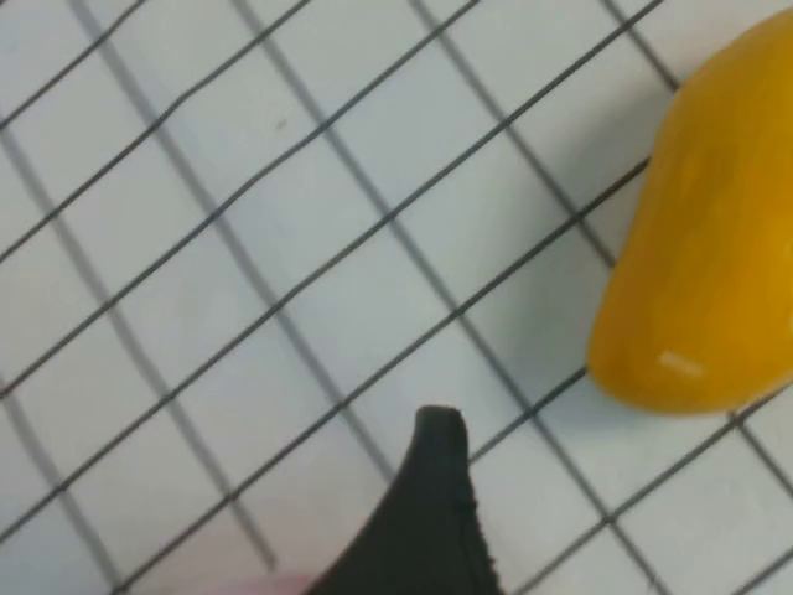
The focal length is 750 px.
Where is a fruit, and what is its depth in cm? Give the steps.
Pixel: (692, 334)
Endpoints: (690, 79), (690, 412)
Size in pixels = 412 - 79 = 333 px
Physical size ~ 9.3 cm
Depth = focal length * physical size / size in pixels = 750 * 9.3 / 333 = 20.9 cm
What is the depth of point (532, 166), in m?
0.254
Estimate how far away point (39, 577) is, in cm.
27.3
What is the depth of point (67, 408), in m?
0.278
